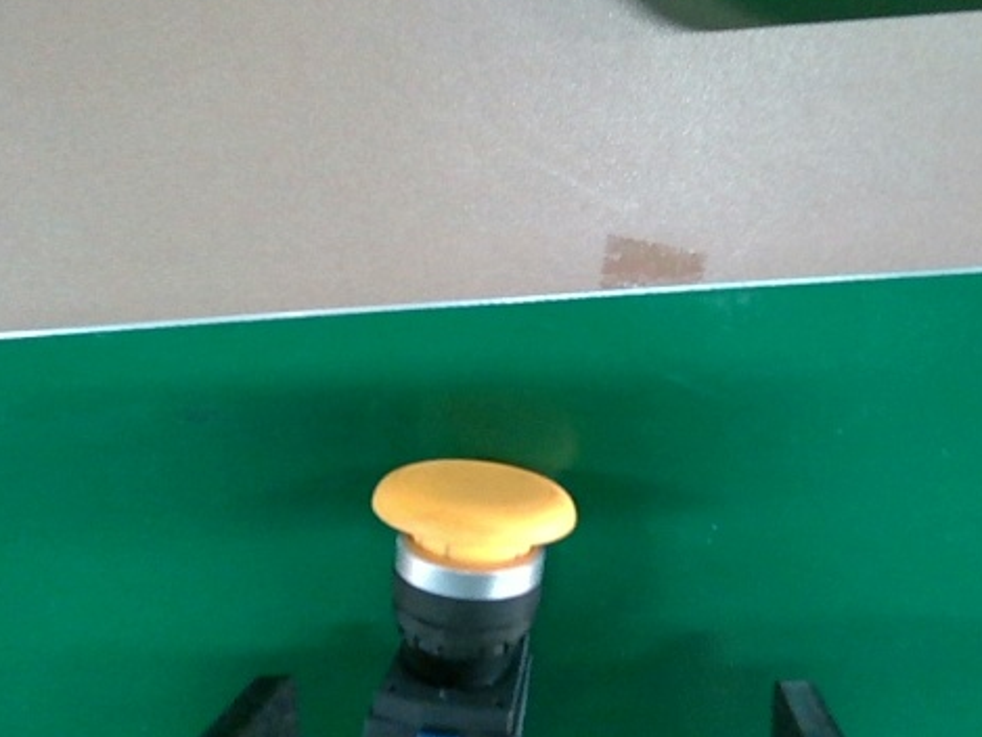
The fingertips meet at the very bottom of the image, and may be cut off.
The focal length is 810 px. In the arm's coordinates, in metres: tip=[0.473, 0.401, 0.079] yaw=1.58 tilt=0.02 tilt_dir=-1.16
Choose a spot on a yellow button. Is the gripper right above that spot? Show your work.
Yellow button: pixel (472, 616)
Spot straight below the gripper: (548, 664)
Offset right in the image: about -0.011 m
Offset up in the image: about 0.023 m
Image right, in the arm's axes = (cos(yaw), sin(yaw)) = (cos(1.58), sin(1.58)) = (-0.009, 1.000)
Image up, in the arm's axes = (-sin(yaw), cos(yaw)) = (-1.000, -0.009)
Move = offset right * image right + offset up * image up = -0.011 * (-0.009, 1.000) + 0.023 * (-1.000, -0.009) = (-0.023, -0.011) m
New position = tip + move = (0.473, 0.401) + (-0.023, -0.011) = (0.450, 0.390) m
Distance to move = sqrt((-0.023)^2 + (-0.011)^2) = 0.025 m
Lined up (within 0.02 m)? 0.025 >= 0.02, so no
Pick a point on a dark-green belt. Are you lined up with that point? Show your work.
Dark-green belt: pixel (863, 447)
Spot straight below the gripper: (548, 664)
Offset right in the image: about 0.069 m
Offset up in the image: about 0.048 m
Image right, in the arm's axes = (cos(yaw), sin(yaw)) = (cos(1.58), sin(1.58)) = (-0.009, 1.000)
Image up, in the arm's axes = (-sin(yaw), cos(yaw)) = (-1.000, -0.009)
Move = offset right * image right + offset up * image up = 0.069 * (-0.009, 1.000) + 0.048 * (-1.000, -0.009) = (-0.049, 0.069) m
New position = tip + move = (0.473, 0.401) + (-0.049, 0.069) = (0.424, 0.470) m
Distance to move = sqrt((-0.049)^2 + 0.069^2) = 0.085 m
Lined up (within 0.02 m)? 0.085 >= 0.02, so no
